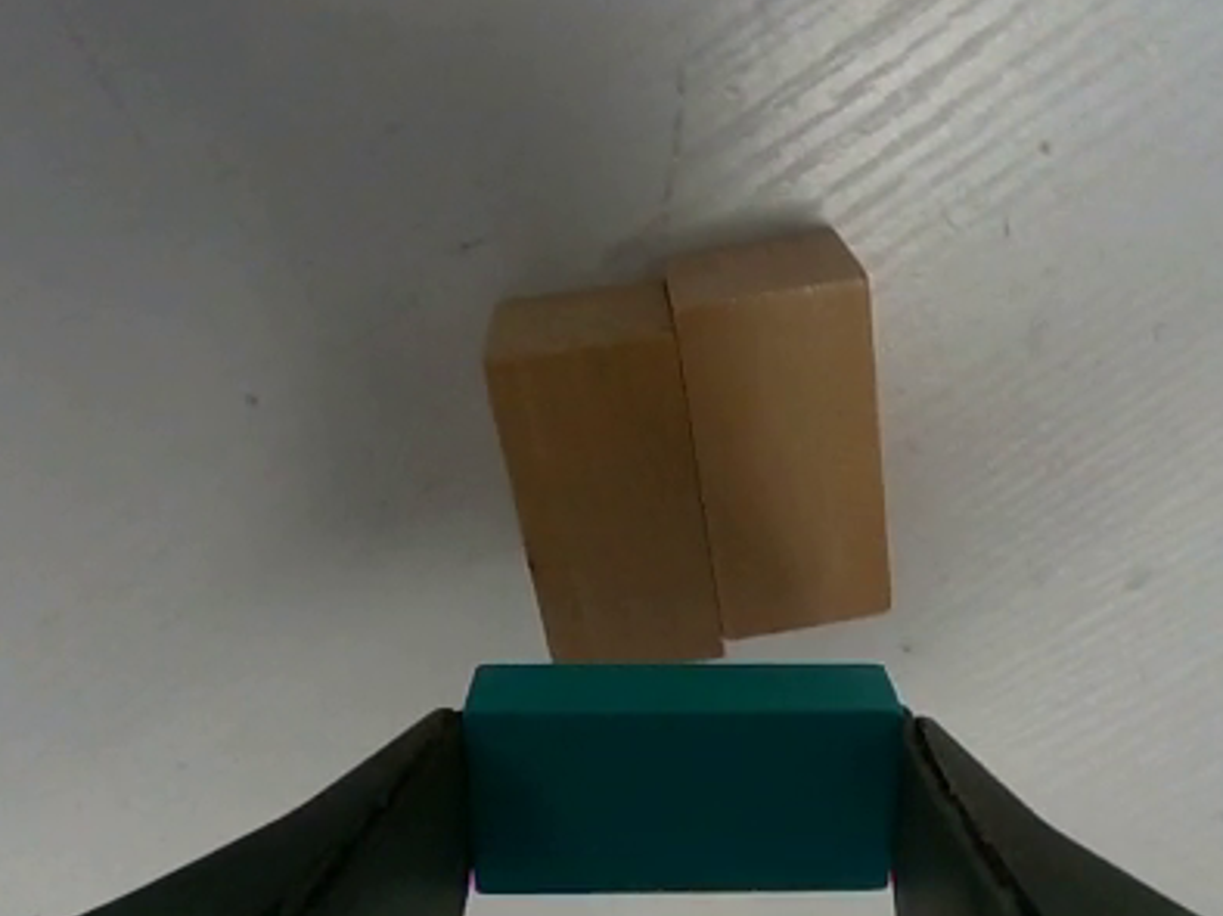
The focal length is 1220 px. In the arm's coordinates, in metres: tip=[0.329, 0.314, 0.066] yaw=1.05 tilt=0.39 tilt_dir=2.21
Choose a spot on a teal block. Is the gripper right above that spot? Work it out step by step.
Teal block: at (616, 777)
Spot straight below the gripper: (684, 737)
Offset right in the picture ~ -0.009 m
Offset up in the picture ~ 0.003 m
Picture right, in the arm's axes = (cos(yaw), sin(yaw)) = (cos(1.05), sin(1.05)) = (0.498, 0.867)
Picture up, in the arm's axes = (-sin(yaw), cos(yaw)) = (-0.867, 0.498)
Move = offset right * picture right + offset up * picture up = -0.009 * (0.498, 0.867) + 0.003 * (-0.867, 0.498) = (-0.007, -0.006) m
New position = tip + move = (0.329, 0.314) + (-0.007, -0.006) = (0.322, 0.308) m
Length of the move = sqrt((-0.007)**2 + (-0.006)**2) = 0.009 m
Lined up (within 0.02 m)? 0.009 < 0.02, so yes
